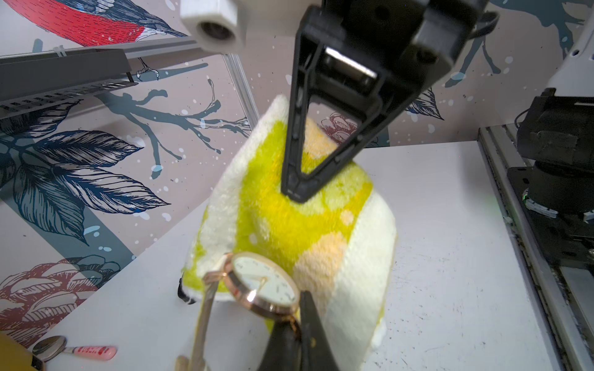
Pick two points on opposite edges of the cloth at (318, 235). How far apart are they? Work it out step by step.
Actual span ≈ 10.4 cm
Opposite edges: (216, 186), (389, 270)
Span in the image = √((389 - 216)² + (270 - 186)²) = 192 px
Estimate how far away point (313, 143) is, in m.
0.117
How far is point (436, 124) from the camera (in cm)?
58.0
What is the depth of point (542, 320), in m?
0.209
